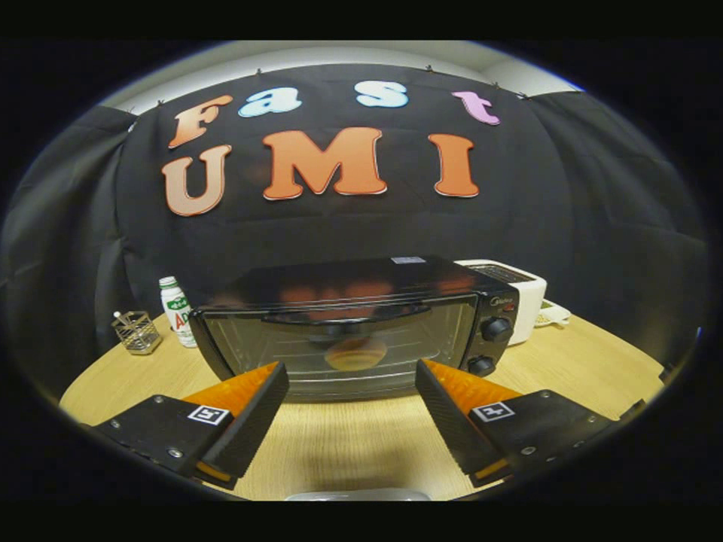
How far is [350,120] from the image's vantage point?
2.131ft

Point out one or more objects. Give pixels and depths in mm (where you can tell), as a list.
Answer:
- toaster oven [357, 324]: 193 mm
- wire basket [135, 332]
- bottle [178, 309]: 374 mm
- white appliance [528, 303]: 301 mm
- round bun-like food [355, 353]: 231 mm

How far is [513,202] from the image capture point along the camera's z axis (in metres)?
0.724

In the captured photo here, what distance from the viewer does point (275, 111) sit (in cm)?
61.5

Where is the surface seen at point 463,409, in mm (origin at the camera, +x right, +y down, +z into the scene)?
(44, 66, 81)

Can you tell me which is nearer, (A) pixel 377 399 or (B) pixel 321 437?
(B) pixel 321 437

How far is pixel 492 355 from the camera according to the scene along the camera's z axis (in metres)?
0.232

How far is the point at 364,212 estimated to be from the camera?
0.729m

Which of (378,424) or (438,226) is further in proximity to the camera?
(438,226)

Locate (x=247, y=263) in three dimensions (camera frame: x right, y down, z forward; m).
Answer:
(-0.372, -0.033, 0.746)

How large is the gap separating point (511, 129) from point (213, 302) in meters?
1.100

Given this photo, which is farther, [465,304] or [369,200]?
[369,200]

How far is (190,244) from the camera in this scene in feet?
2.340

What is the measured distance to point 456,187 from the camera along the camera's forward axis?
714 millimetres

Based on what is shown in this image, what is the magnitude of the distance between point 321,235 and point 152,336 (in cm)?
57.6

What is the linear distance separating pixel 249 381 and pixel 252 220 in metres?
0.712

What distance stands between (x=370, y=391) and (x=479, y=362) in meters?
0.129

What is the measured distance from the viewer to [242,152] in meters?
0.652
